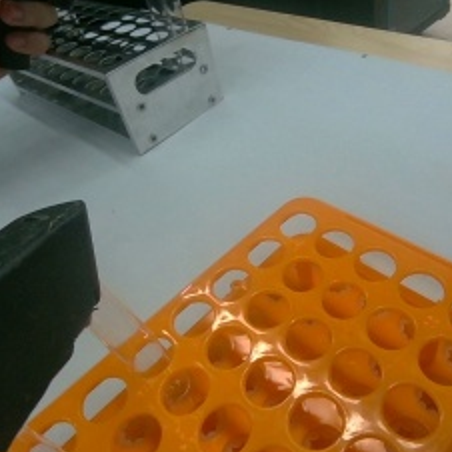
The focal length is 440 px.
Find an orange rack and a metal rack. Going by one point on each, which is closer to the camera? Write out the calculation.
Orange rack: at (297, 359), depth: about 16.2 cm
Metal rack: at (127, 69), depth: about 32.8 cm
Depths: 16.2 < 32.8
Closer: orange rack
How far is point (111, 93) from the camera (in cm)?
35.1
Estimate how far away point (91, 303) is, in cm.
8.2
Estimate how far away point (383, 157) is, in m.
0.32
